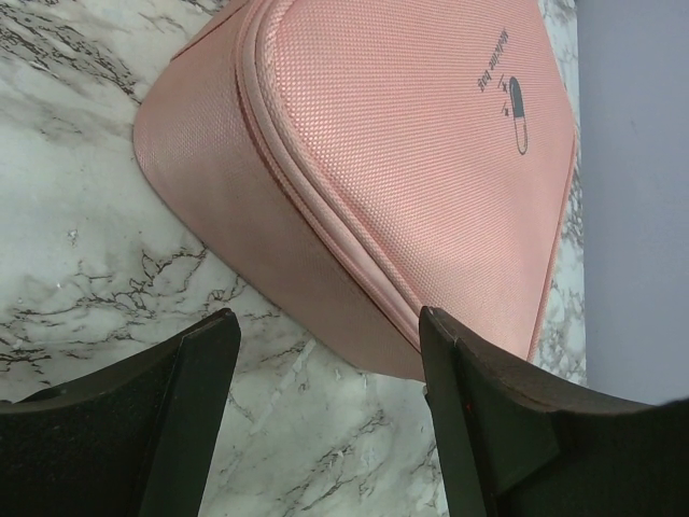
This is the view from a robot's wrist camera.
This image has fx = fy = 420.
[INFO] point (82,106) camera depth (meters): 0.166
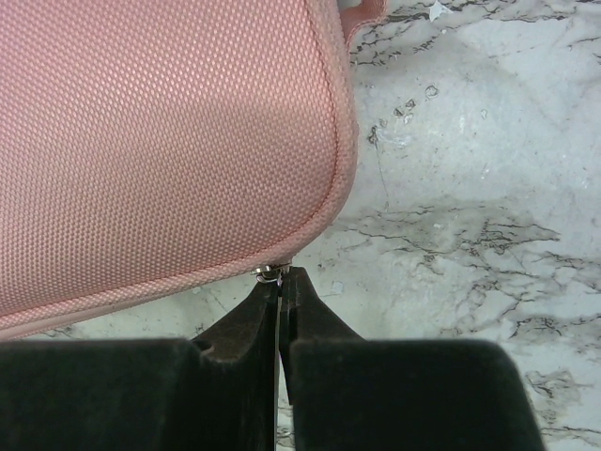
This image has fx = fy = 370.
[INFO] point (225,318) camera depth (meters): 0.091
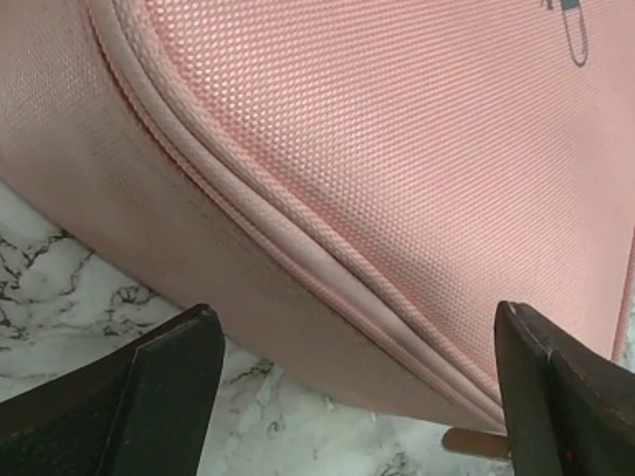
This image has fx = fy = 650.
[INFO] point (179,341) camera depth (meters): 0.121
